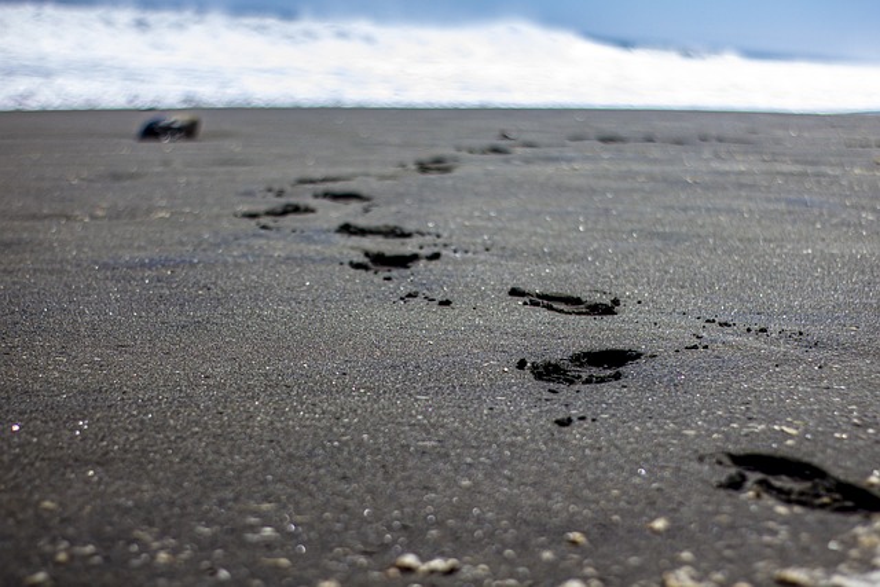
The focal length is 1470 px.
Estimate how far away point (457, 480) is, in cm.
167.0
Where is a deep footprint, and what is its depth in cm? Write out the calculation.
Position in the image: (582, 367)
Edge pixels: (517, 367), (642, 355)
Size in pixels = √((642 − 517)² + (367 − 355)²) = 126 px
Real size ≈ 17.0 cm
Distance from the camera = focal length × real size ÷ size in pixels = 1470 × 17.0 ÷ 126 = 198.3 cm
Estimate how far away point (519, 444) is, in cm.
174.7
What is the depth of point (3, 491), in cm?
164.0
